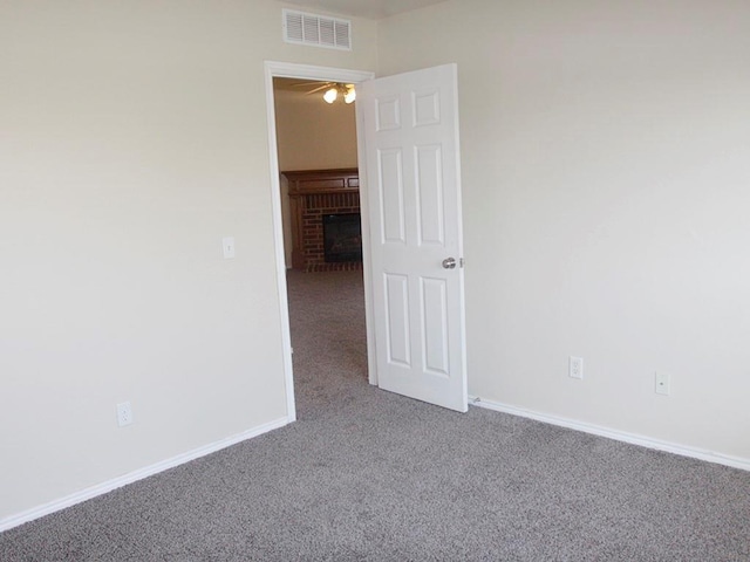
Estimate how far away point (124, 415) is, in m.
3.031
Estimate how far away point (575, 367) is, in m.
3.414
